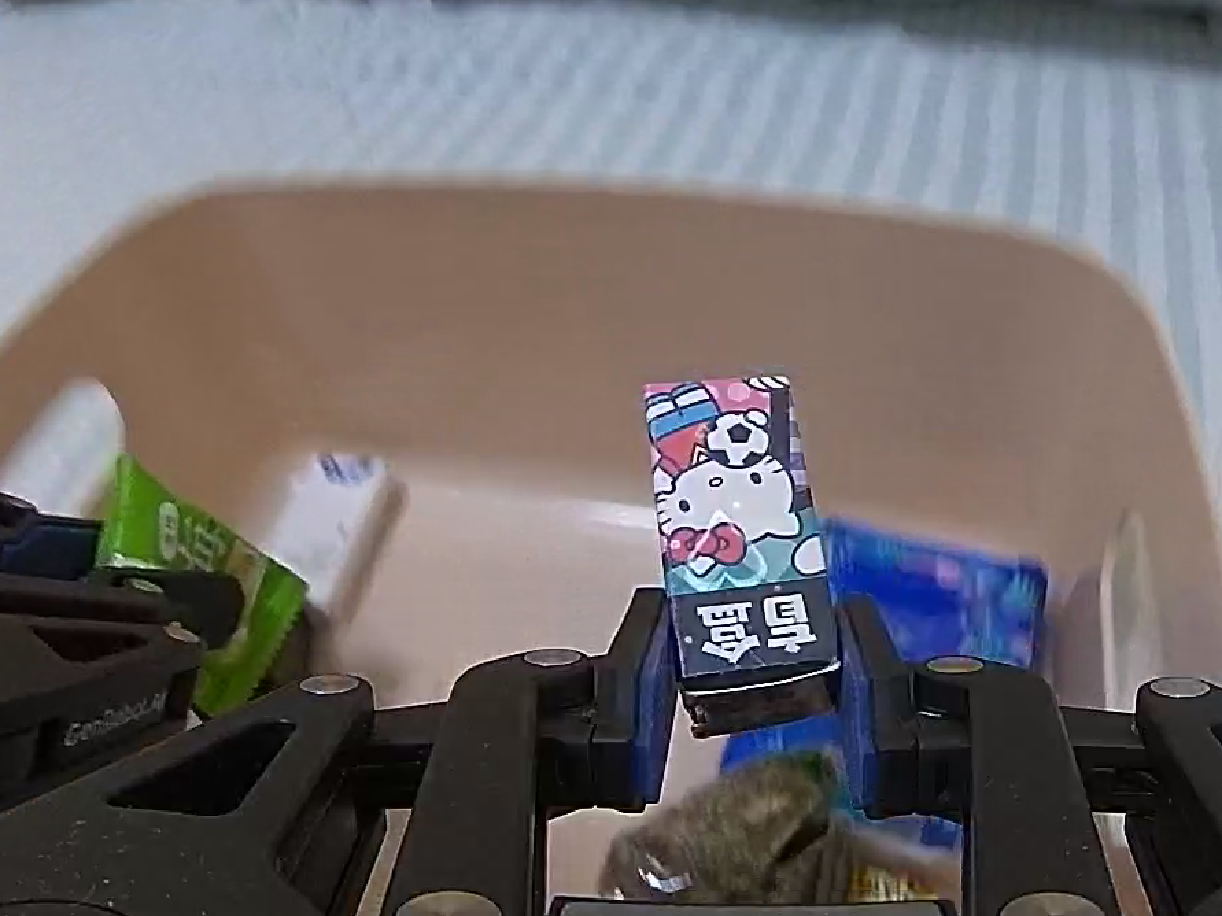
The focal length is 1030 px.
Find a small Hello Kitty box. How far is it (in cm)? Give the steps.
Pixel: (735, 513)
Edge pixels: (717, 380), (768, 723)
Apparent size = √((768 − 717)² + (723 − 380)²) = 347 px
True size ≈ 4.6 cm
Distance = focal length × true size ÷ apparent size = 1030 × 4.6 ÷ 347 = 13.7 cm
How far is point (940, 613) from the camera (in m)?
0.257
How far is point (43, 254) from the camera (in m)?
0.417
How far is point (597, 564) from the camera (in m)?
0.309
